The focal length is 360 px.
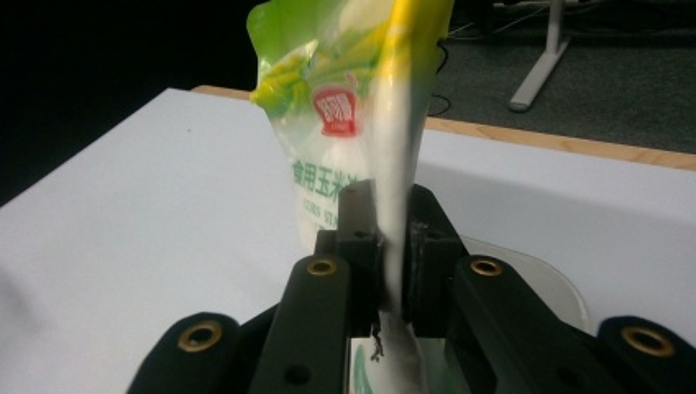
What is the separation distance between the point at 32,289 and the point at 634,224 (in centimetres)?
54.5

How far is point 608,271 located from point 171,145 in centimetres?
51.6

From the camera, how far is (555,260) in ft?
0.76

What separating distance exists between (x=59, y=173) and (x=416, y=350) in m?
0.66

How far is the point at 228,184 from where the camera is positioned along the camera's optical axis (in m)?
0.40

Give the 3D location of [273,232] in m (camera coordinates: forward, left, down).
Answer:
(0.327, 0.068, 0.033)

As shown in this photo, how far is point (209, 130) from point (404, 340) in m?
0.48

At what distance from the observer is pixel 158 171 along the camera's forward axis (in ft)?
1.53

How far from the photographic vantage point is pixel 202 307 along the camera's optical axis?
0.954 ft

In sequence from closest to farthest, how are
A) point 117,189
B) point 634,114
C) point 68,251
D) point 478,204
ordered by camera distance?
1. point 478,204
2. point 68,251
3. point 117,189
4. point 634,114

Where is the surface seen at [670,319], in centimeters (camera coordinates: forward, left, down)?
(19.3, -17.6, 6.7)

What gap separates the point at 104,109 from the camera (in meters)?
0.89

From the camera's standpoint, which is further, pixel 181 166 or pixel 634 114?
pixel 634 114

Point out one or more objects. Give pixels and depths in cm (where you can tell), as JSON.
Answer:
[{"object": "pouch", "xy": [345, 99]}, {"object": "tray", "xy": [542, 278], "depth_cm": 22.7}]

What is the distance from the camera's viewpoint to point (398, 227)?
85mm

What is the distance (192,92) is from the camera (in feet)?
2.03

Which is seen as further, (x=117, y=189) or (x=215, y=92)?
(x=215, y=92)

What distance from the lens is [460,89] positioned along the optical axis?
5.018ft
